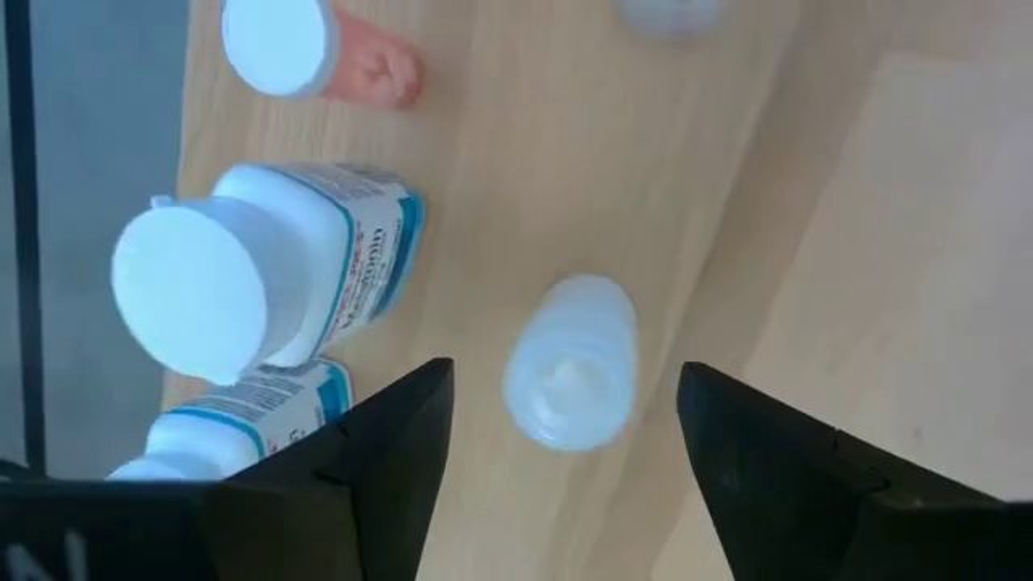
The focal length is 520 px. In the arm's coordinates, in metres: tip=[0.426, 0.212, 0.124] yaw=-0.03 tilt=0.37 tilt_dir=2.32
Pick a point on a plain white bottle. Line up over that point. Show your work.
Plain white bottle: pixel (568, 363)
Where the gripper would land: (587, 360)
Error right in the picture ≈ -0.005 m
Error up in the picture ≈ -0.001 m
Picture right, in the arm's axes = (cos(yaw), sin(yaw)) = (cos(-0.03), sin(-0.03)) = (1.000, -0.030)
Picture up, in the arm's axes = (-sin(yaw), cos(yaw)) = (0.030, 1.000)
Move = error right × picture right + error up × picture up = -0.005 × (1.000, -0.030) + (-0.001) × (0.030, 1.000) = (-0.005, -0.001) m
Target = tip + move = (0.426, 0.212) + (-0.005, -0.001) = (0.421, 0.211) m
Length of the move = √((-0.005)² + (-0.001)²) = 0.005 m
Lined up before the move (within 0.02 m)? 0.005 < 0.02, so yes
